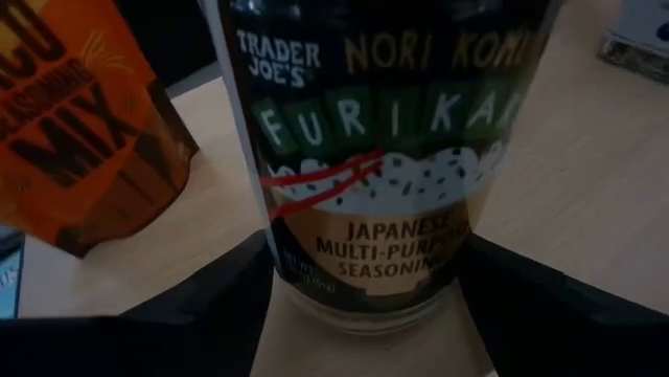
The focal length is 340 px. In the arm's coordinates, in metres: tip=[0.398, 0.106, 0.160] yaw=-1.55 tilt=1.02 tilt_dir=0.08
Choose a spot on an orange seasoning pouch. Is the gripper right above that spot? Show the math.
Orange seasoning pouch: at (73, 116)
Where the gripper would land: (369, 269)
Offset right in the image ≈ -0.097 m
Offset up in the image ≈ 0.039 m
Image right, in the arm's axes = (cos(yaw), sin(yaw)) = (cos(-1.55), sin(-1.55)) = (0.021, -1.000)
Image up, in the arm's axes = (-sin(yaw), cos(yaw)) = (1.000, 0.021)
Move = offset right · image right + offset up · image up = -0.097 · (0.021, -1.000) + 0.039 · (1.000, 0.021) = (0.037, 0.098) m
Goal = tip + move = (0.398, 0.106) + (0.037, 0.098) = (0.435, 0.204) m
Distance to move = √(0.037² + 0.098²) = 0.105 m
Lined up (within 0.02 m)? 0.105 ≥ 0.02, so no
